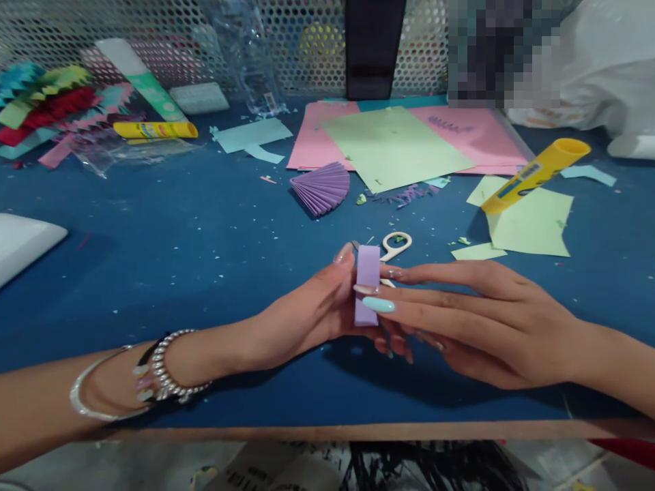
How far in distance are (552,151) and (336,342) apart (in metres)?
0.260

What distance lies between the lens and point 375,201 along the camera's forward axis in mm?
251

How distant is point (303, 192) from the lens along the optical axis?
9.92 inches

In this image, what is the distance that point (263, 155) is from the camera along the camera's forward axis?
30.9 centimetres

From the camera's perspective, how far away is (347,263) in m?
0.129

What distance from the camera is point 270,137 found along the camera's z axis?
33.1 centimetres

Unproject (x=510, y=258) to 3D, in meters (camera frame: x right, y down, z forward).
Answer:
(0.185, 0.018, 0.197)

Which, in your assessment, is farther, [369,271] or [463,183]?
[463,183]

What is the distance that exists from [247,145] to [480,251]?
35.7 cm

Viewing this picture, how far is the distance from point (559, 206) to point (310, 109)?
0.407m

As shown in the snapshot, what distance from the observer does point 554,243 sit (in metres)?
0.199

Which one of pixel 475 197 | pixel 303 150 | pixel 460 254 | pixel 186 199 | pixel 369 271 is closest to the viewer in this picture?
pixel 369 271

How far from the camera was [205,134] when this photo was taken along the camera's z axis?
0.347 meters

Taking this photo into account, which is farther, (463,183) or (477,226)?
(463,183)

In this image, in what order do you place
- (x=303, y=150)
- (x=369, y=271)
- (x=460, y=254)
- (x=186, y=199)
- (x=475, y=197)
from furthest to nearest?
(x=303, y=150) → (x=186, y=199) → (x=475, y=197) → (x=460, y=254) → (x=369, y=271)

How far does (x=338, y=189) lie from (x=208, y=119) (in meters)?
0.303

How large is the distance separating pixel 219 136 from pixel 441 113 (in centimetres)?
35.1

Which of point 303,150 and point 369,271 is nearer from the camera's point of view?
point 369,271

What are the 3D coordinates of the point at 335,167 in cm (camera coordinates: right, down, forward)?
(1.2, -12.9, 26.5)

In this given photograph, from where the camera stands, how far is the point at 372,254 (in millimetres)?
145

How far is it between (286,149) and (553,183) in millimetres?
363

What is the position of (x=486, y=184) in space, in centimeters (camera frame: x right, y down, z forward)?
(20.1, -10.2, 24.9)

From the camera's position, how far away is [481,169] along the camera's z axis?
0.258 metres
